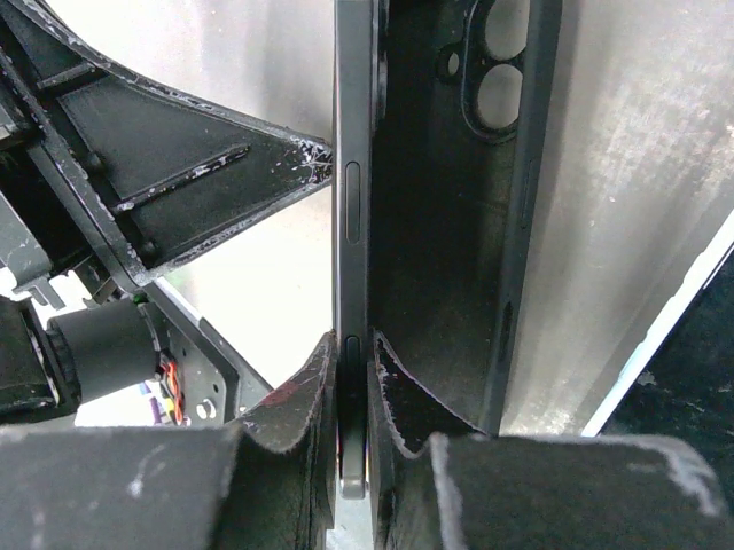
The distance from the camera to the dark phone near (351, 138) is 9.7 cm.
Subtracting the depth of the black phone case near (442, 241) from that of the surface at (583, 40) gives -3.3 cm.
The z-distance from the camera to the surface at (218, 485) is 3.1 cm.
